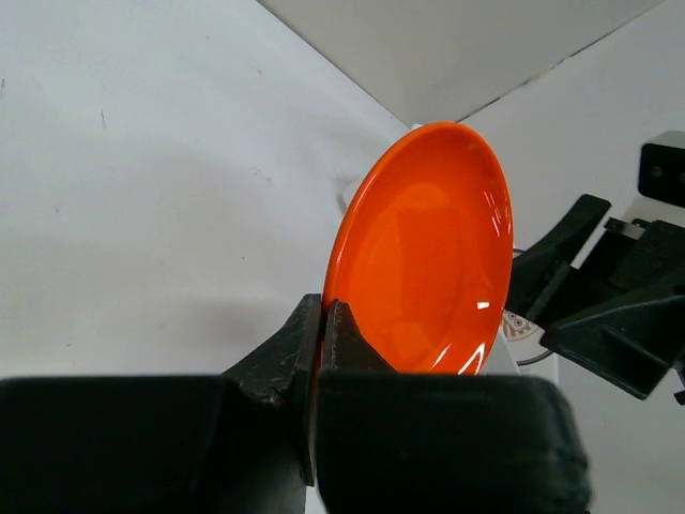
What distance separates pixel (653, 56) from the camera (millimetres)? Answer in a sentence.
I'd estimate 766 mm.
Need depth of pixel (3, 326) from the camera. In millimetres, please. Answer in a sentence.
I'd estimate 228 mm.
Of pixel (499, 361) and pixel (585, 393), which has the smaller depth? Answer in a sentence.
Pixel (499, 361) is nearer.
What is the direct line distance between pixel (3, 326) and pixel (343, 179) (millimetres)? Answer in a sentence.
It's about 464 mm.
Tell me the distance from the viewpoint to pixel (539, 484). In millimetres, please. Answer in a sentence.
It's roughly 29 mm from the lens.
